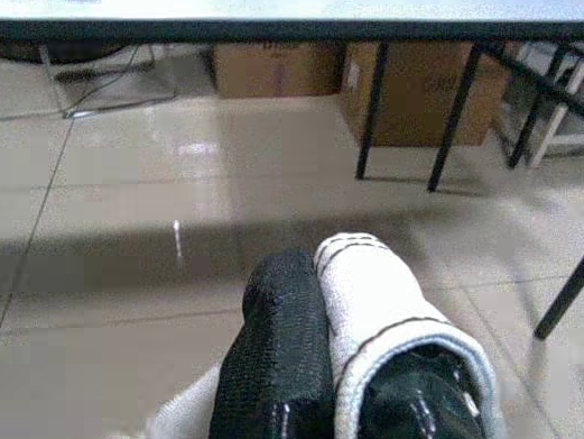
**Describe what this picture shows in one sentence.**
A gripper with one black and one white fabric-like covered finger points across a shiny tiled floor, with a table edge, dark metal legs and cardboard boxes beyond it.

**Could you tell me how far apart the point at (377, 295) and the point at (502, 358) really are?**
111.0 centimetres

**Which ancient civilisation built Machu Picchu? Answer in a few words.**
The Inca

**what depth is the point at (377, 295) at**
7.1 centimetres

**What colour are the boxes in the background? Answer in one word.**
Brown

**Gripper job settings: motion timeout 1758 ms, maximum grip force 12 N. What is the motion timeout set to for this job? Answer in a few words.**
1758 ms

